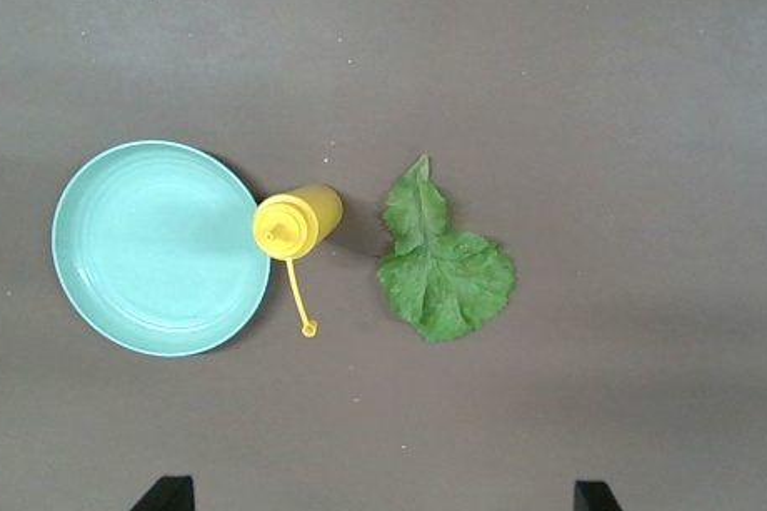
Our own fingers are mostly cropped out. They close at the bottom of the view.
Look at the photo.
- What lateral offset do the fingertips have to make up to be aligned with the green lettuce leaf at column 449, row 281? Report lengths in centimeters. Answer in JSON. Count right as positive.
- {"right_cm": 3.0}
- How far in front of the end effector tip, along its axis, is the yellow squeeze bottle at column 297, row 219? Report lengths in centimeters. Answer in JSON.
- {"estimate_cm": 29.5}
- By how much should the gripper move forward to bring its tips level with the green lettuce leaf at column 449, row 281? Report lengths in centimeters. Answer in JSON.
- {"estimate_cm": 44.0}
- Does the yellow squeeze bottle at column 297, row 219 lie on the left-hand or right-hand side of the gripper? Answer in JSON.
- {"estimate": "left"}
